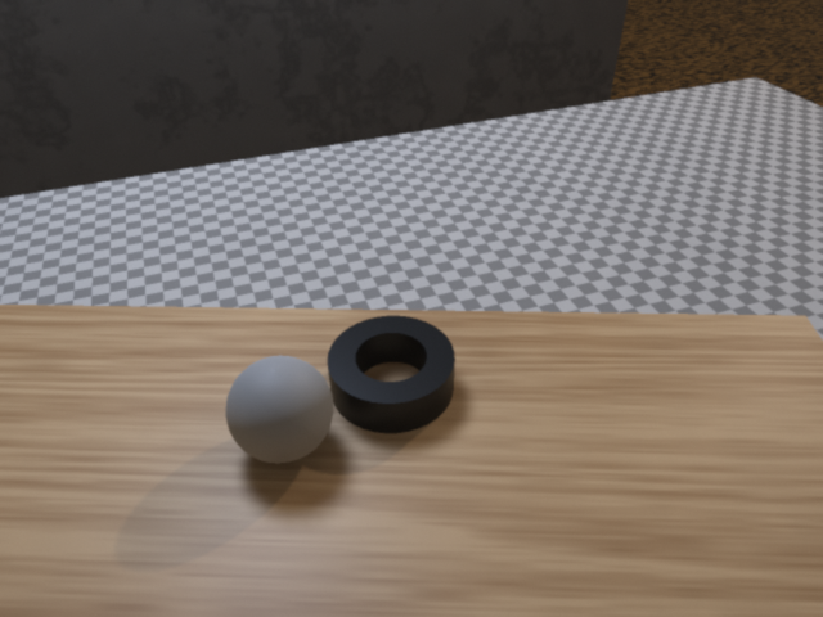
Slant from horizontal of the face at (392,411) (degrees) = 90
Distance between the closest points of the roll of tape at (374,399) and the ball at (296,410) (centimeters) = 0.5
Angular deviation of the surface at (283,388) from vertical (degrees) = 65
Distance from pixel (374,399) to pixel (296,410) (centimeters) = 3.8
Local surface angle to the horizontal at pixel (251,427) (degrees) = 64
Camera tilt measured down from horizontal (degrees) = 39
